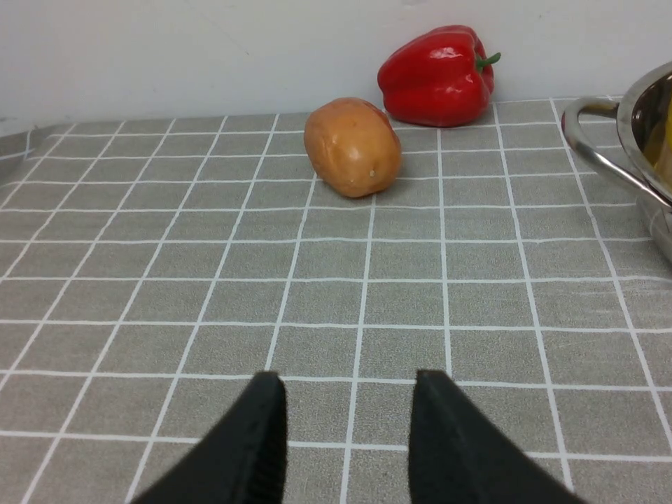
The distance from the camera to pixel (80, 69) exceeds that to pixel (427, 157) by 8 cm.
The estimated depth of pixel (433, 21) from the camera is 51 cm.
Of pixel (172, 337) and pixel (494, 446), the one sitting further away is pixel (172, 337).
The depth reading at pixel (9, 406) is 32 cm.
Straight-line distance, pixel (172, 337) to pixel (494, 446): 28 cm.
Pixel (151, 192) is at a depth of 47 cm.
